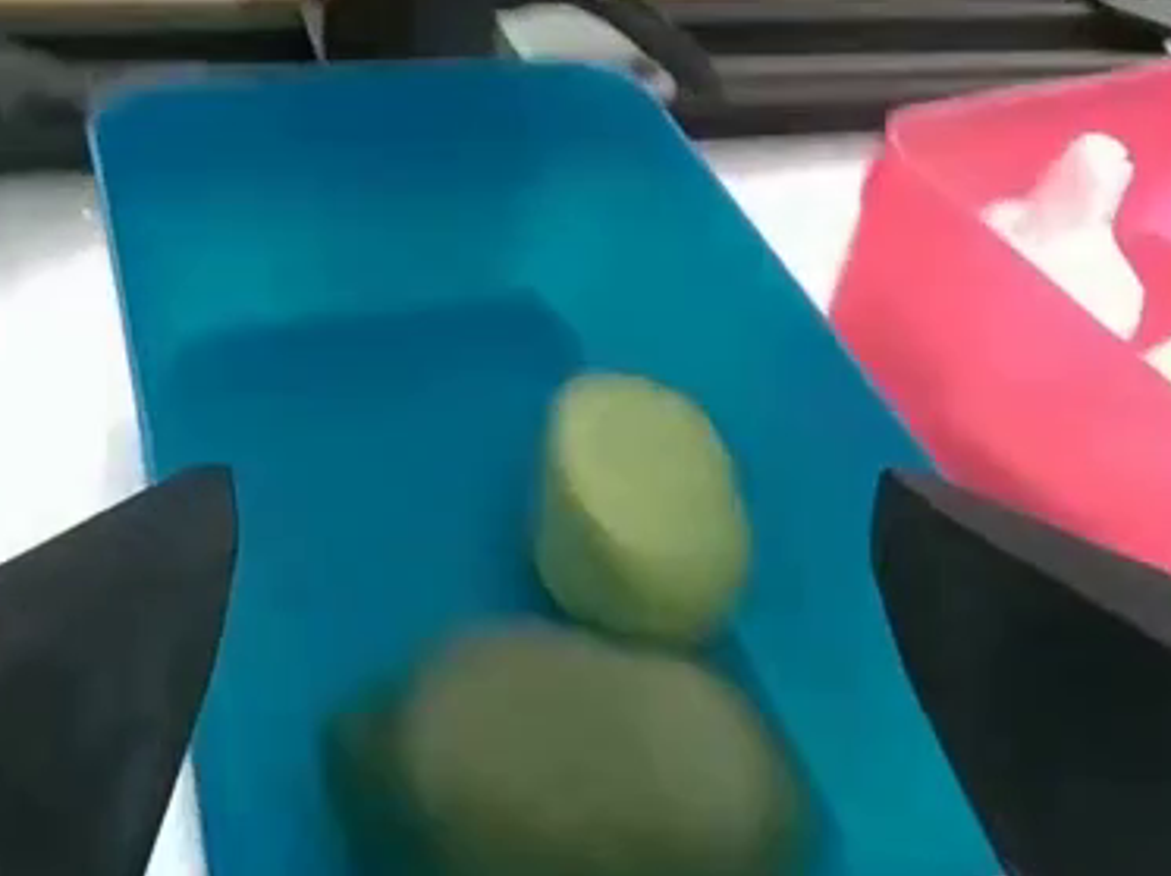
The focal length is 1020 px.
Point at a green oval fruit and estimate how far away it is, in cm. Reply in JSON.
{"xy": [642, 538], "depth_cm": 17.4}
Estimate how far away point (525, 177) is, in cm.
25.3
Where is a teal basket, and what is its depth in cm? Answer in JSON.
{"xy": [419, 233], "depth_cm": 25.5}
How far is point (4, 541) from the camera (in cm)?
20.5
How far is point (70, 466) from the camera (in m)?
0.22
